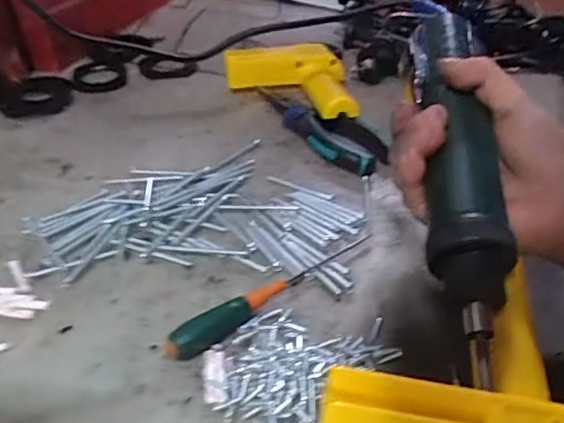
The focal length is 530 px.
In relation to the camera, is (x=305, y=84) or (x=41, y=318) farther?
(x=305, y=84)

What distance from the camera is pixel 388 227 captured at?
14.59 inches

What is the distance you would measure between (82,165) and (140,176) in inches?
1.83

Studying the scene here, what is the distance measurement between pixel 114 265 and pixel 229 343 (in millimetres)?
97

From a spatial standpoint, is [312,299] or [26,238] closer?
[312,299]

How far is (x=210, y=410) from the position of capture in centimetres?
26.5

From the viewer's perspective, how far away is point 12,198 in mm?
390

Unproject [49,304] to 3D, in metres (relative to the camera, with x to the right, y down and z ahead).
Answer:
(-0.134, 0.054, 0.316)

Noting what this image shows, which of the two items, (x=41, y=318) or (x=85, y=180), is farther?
(x=85, y=180)

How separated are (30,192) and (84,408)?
190 millimetres

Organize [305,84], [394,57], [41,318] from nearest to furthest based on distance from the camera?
[41,318] < [305,84] < [394,57]

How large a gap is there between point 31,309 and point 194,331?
0.101 meters

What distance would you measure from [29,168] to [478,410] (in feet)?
1.200

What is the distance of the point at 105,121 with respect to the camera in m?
0.467

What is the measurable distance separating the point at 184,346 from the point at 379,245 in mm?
147

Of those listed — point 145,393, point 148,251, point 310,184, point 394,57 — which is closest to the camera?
point 145,393

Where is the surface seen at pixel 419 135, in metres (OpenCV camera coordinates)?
(0.073, -0.041, 0.277)

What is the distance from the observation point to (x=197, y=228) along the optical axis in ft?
1.192

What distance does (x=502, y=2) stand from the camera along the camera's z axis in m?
0.677

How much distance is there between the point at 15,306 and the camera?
31.4cm

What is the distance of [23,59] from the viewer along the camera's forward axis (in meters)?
0.531

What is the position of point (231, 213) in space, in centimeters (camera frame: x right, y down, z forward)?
(-3.6, 0.2, 37.8)

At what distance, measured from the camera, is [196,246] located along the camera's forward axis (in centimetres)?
35.1
